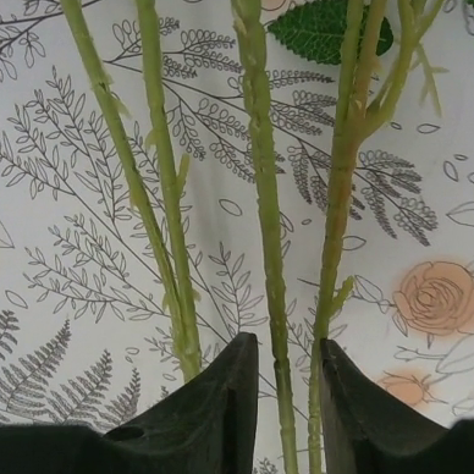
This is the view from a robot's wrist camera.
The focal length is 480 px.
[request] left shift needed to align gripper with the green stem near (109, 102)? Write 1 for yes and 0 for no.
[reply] 1
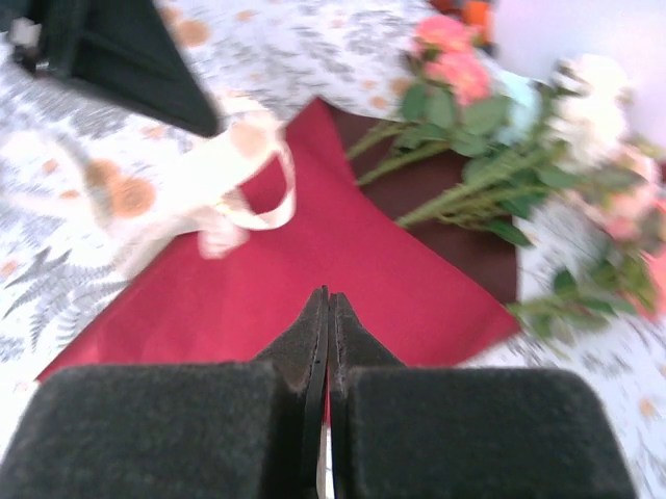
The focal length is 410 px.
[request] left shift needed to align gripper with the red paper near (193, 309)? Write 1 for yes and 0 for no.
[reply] 1
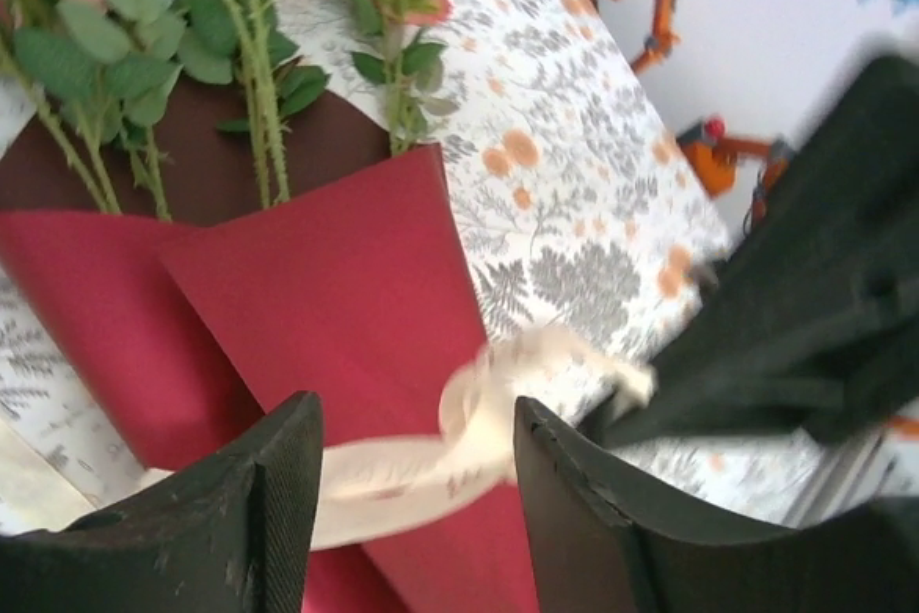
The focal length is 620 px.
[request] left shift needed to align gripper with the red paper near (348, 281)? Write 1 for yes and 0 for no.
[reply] 1
